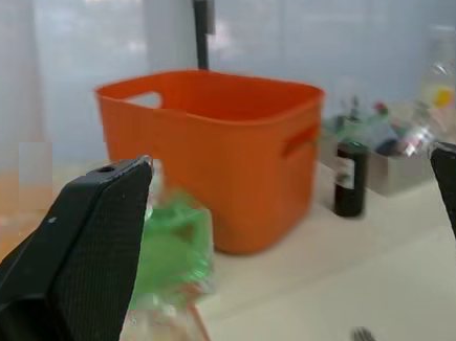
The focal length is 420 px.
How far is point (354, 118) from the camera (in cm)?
46.2
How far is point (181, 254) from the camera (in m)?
0.334
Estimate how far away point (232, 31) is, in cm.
82.8
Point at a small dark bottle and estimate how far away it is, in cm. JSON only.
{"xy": [352, 154], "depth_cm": 45.4}
